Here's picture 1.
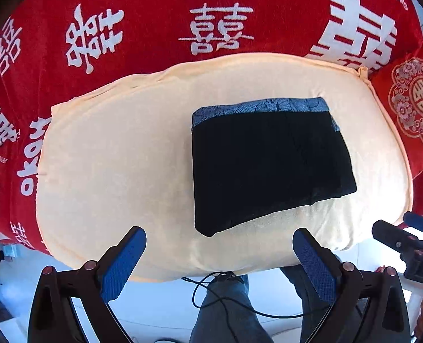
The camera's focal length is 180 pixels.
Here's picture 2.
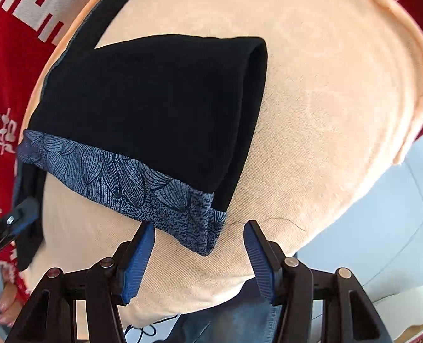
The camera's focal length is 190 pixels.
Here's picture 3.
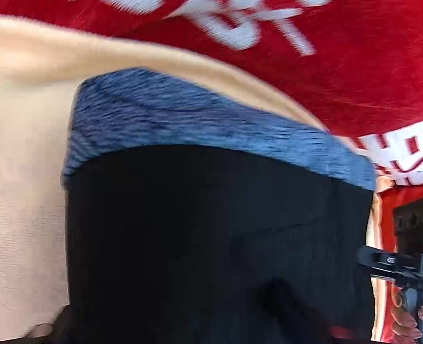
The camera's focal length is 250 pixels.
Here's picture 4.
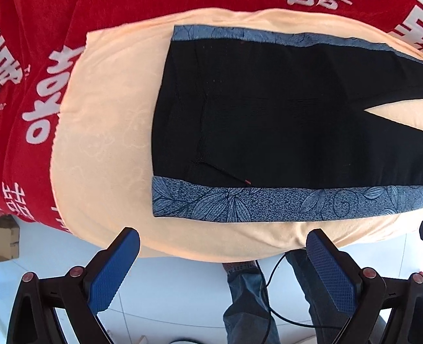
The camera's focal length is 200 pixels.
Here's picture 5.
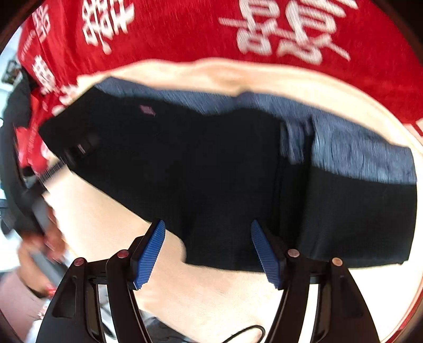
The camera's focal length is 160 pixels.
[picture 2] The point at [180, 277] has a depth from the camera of 16 cm.
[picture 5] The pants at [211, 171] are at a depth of 18 cm.
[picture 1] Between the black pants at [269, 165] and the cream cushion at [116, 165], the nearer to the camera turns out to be the black pants.
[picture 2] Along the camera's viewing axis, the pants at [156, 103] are 14 cm out.
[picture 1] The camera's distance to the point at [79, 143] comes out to 35 cm.
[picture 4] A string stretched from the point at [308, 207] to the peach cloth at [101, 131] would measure 35 cm.
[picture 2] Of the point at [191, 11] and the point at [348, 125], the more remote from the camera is the point at [191, 11].
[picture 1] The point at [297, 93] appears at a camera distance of 36 cm.
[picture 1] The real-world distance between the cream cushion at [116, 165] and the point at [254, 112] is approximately 29 cm.
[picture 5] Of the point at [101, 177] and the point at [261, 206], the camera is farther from the point at [101, 177].
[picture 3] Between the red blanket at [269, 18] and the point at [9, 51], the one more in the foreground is the point at [9, 51].
